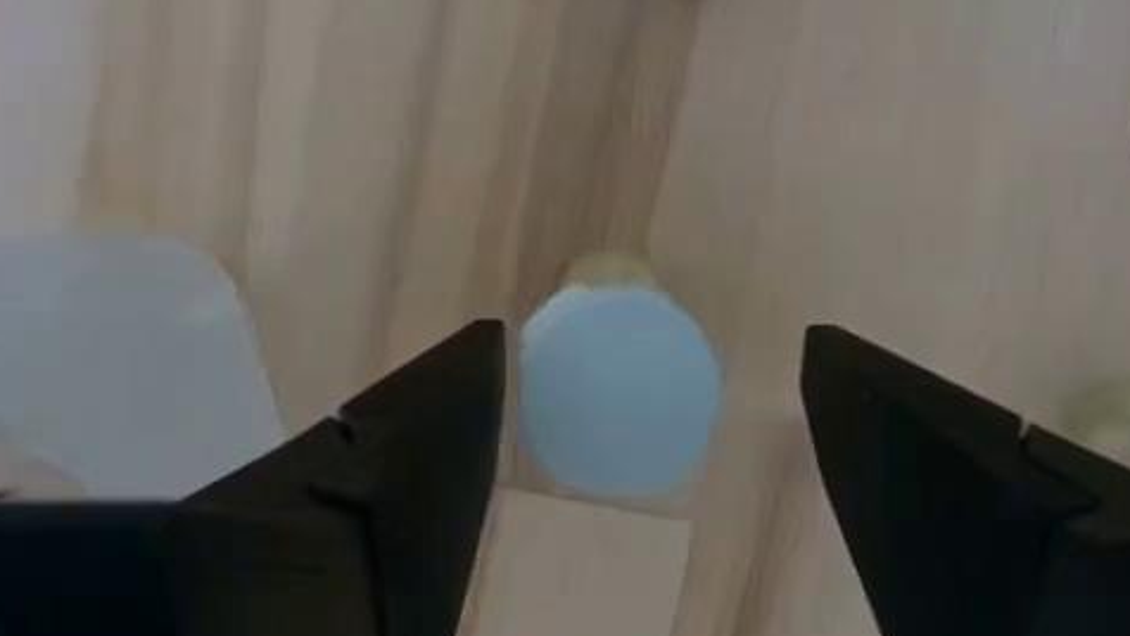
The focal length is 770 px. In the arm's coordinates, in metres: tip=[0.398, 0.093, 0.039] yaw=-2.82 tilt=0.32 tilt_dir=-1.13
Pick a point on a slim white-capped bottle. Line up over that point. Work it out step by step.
Slim white-capped bottle: at (623, 390)
Spot straight below the gripper: (670, 367)
Error right in the image ≈ -0.007 m
Error up in the image ≈ -0.001 m
Image right, in the arm's axes = (cos(yaw), sin(yaw)) = (cos(-2.82), sin(-2.82)) = (-0.949, -0.316)
Image up, in the arm's axes = (-sin(yaw), cos(yaw)) = (0.316, -0.949)
Move = error right × image right + error up × image up = -0.007 × (-0.949, -0.316) + (-0.001) × (0.316, -0.949) = (0.006, 0.003) m
Goal = tip + move = (0.398, 0.093) + (0.006, 0.003) = (0.404, 0.096) m
Distance to move = √(0.006² + 0.003²) = 0.007 m
Lined up already (within 0.02 m)? 0.007 < 0.02, so yes
